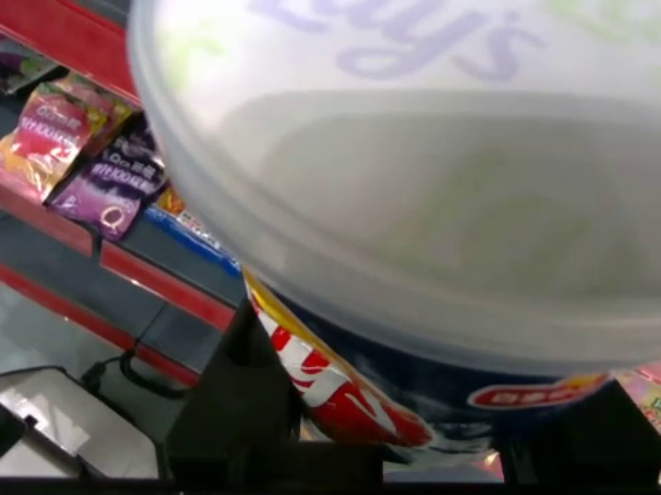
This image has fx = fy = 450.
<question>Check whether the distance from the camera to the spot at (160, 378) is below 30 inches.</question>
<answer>nope</answer>
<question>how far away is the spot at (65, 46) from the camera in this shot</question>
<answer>about 10.9 inches</answer>
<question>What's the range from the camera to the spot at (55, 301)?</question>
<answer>about 38.8 inches</answer>
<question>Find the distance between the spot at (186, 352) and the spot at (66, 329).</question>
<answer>about 10.8 inches</answer>
